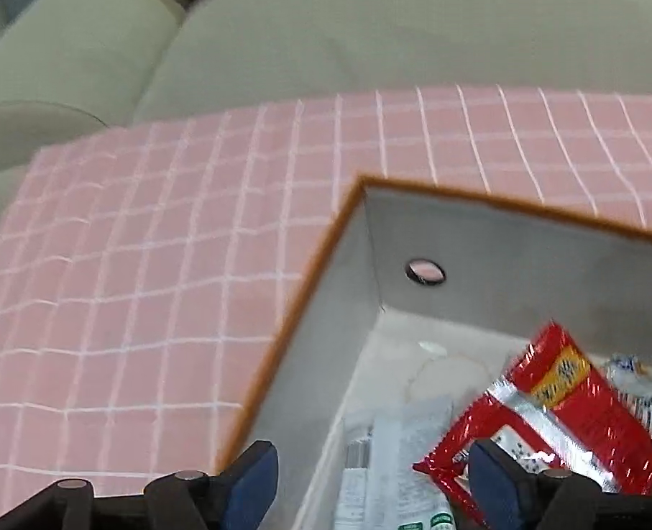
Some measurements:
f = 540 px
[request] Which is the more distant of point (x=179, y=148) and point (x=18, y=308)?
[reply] Point (x=179, y=148).
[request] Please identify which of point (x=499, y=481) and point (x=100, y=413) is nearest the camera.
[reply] Point (x=499, y=481).
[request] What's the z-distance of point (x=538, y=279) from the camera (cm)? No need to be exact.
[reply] 26 cm.
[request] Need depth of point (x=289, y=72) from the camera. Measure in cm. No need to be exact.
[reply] 55 cm.
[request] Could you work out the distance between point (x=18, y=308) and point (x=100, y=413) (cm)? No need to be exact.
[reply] 15 cm.
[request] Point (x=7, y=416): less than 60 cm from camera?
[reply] Yes.
